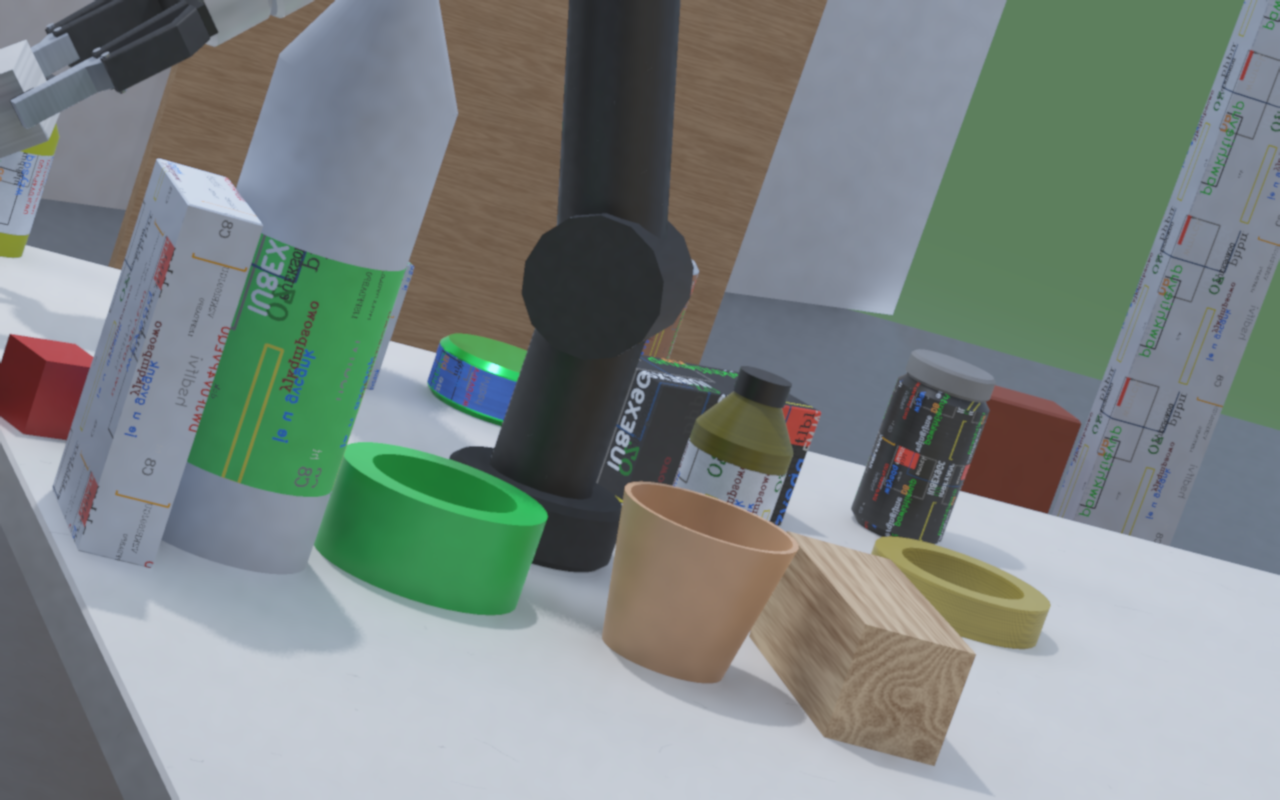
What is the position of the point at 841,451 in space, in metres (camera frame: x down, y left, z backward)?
(0.081, -0.318, -5.791)

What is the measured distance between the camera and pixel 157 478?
1671 millimetres

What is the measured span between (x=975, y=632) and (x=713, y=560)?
356mm

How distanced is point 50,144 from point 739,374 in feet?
1.553

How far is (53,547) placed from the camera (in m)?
1.669

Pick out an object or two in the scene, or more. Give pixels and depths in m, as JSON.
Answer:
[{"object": "block", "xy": [863, 651], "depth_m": 1.785}]

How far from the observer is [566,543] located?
1925 millimetres

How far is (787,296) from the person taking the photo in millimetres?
7054

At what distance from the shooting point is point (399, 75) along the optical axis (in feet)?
5.551

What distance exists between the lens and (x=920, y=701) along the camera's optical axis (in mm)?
1799

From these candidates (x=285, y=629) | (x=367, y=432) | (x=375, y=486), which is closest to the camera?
(x=285, y=629)

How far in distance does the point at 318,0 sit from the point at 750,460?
2887 mm

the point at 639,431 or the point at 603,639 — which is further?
the point at 639,431

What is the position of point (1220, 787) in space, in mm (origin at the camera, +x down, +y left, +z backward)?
(207, -310, -1963)

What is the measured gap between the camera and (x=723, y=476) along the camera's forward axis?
199.2cm

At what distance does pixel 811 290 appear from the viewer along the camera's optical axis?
23.304 ft

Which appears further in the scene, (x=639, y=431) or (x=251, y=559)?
(x=639, y=431)

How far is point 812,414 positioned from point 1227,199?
3.143 m
